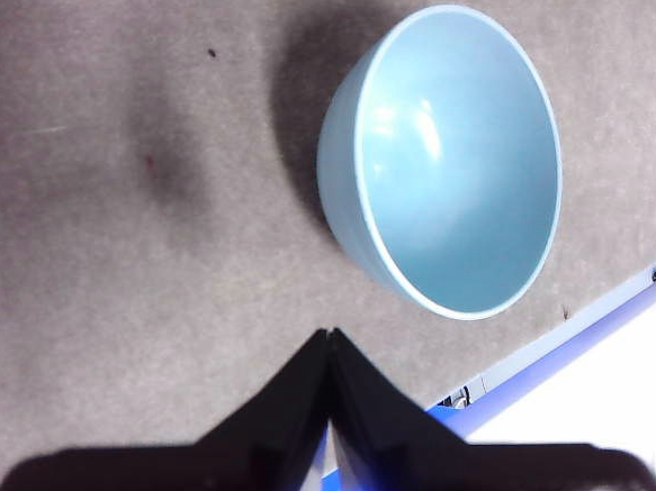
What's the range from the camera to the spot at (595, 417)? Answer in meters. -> 0.368 meters.
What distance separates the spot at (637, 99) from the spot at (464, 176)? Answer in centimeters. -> 23.7 centimeters.
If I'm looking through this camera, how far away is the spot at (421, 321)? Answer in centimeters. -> 26.5 centimeters.
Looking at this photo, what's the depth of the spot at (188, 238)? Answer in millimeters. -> 191 millimeters.
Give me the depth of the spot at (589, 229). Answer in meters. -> 0.358 meters.
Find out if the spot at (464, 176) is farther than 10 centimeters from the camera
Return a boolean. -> True
